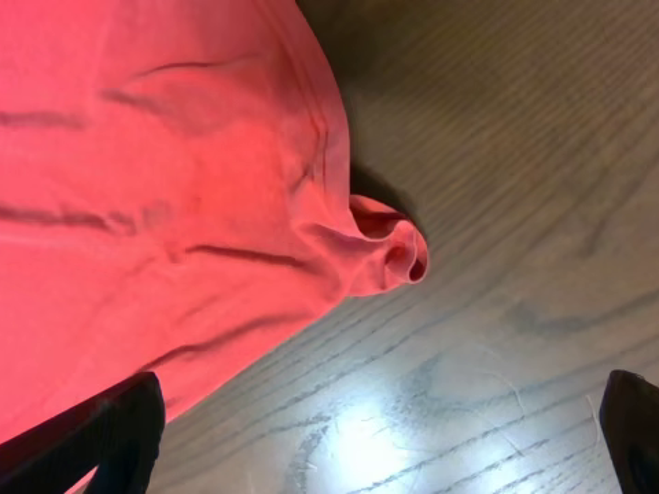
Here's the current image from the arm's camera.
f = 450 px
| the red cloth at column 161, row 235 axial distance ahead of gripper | 15.4 centimeters |
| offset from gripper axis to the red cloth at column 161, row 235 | 12.2 centimeters left, 2.6 centimeters down |
